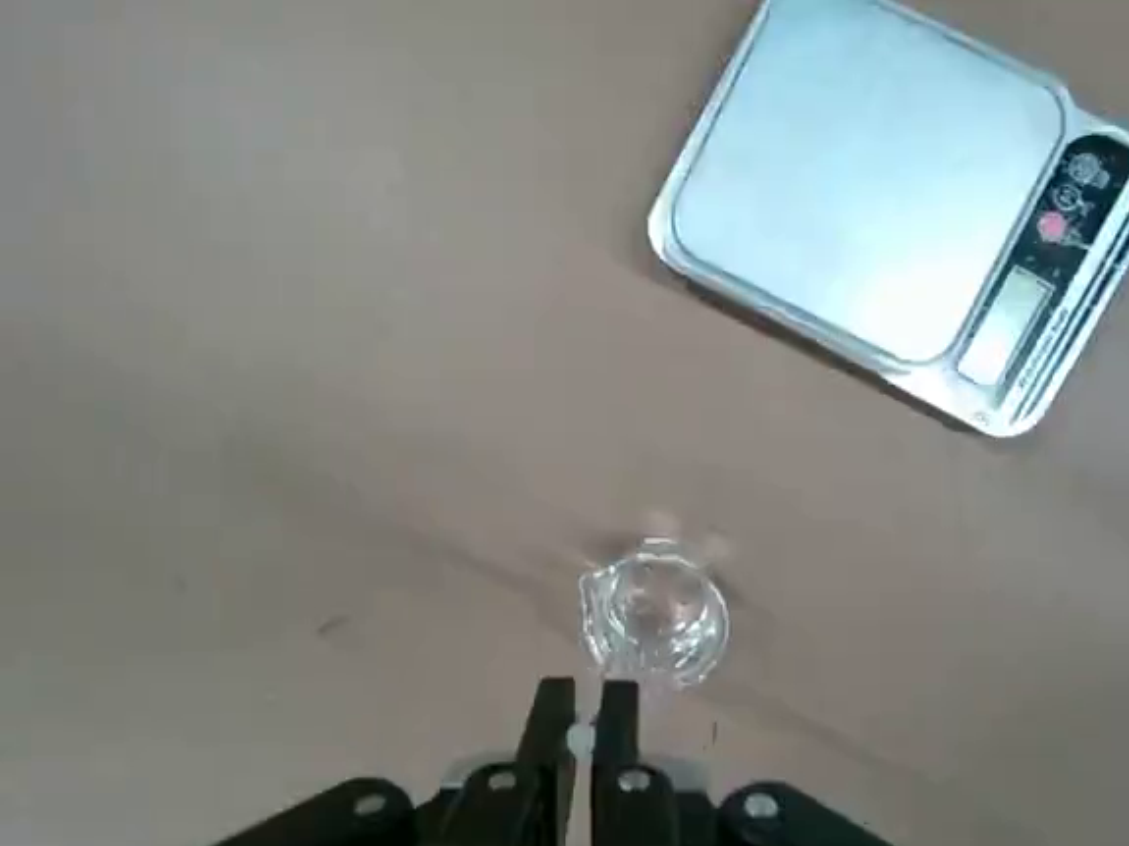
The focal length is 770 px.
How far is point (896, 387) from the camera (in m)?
0.369
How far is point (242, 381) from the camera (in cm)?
39.1
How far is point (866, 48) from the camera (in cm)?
33.0
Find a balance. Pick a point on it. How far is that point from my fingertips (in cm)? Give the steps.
Where the fingertips would meet: pixel (591, 721), depth ≈ 15.6 cm
Balance: pixel (888, 187), depth ≈ 33.2 cm
Forward = object depth − fingertip depth = 33.2 − 15.6 = 17.6 cm
Right of the fingertips ≈ 12.1 cm
Down from the fingertips ≈ -17.6 cm
Straight-line distance = √(forward² + right² + down²) = √(17.6² + 12.1² + (-17.6)²) = 27.7 cm
